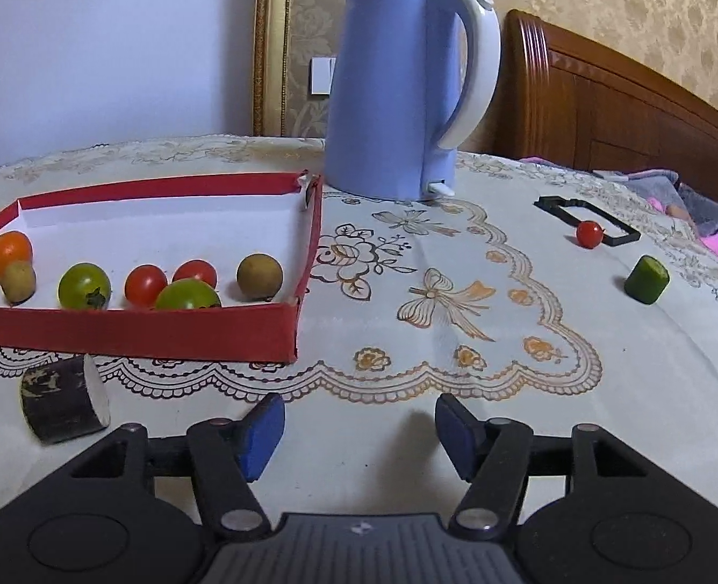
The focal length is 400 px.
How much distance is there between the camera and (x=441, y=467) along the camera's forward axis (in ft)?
0.479

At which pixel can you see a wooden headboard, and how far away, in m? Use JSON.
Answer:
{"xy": [634, 109], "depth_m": 0.955}

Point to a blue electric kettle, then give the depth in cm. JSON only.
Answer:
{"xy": [392, 93], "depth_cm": 34.5}

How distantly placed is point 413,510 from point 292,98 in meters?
0.886

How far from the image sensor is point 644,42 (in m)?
0.913

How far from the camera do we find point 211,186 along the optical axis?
0.322 m

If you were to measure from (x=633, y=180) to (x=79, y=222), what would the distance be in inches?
51.34

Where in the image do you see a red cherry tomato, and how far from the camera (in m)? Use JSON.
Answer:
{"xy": [589, 234], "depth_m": 0.337}

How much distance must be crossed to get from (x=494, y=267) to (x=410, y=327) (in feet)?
0.342

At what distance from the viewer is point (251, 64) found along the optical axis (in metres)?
0.773

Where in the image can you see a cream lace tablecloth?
(446, 292)

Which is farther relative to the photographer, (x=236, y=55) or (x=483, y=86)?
(x=236, y=55)

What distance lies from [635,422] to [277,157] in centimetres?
49.7

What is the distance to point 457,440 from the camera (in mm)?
107

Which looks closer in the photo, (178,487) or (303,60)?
(178,487)

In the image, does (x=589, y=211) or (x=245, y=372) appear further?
(x=589, y=211)

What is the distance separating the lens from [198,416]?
0.160m

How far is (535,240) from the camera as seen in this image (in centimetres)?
34.2

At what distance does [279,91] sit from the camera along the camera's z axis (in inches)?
31.63

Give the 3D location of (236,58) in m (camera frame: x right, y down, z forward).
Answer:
(-0.294, -0.564, 0.819)

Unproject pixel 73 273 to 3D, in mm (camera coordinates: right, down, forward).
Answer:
(-165, -12, 190)
